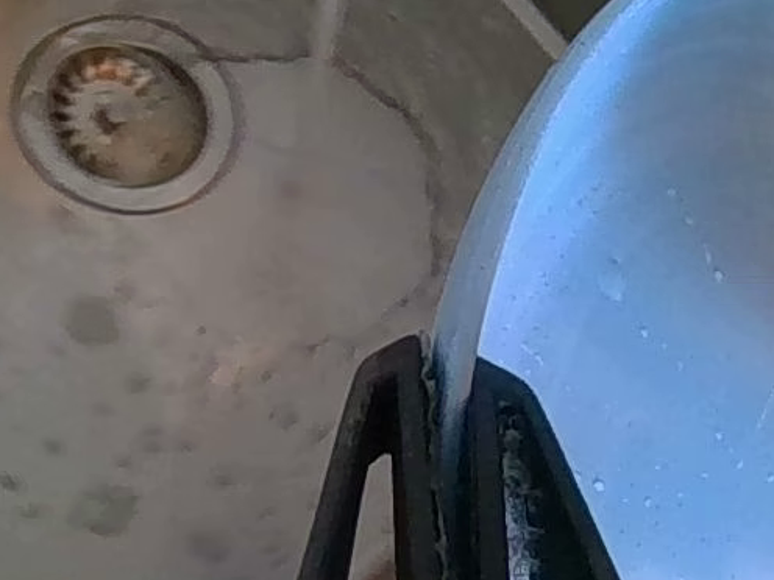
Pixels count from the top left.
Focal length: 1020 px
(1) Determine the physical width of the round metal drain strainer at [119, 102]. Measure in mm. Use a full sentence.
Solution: From the image, the width of the round metal drain strainer at [119, 102] is estimated at 113 mm.
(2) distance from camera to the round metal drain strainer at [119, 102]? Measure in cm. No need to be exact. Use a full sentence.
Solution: The distance from the camera to the round metal drain strainer at [119, 102] is 53 cm.
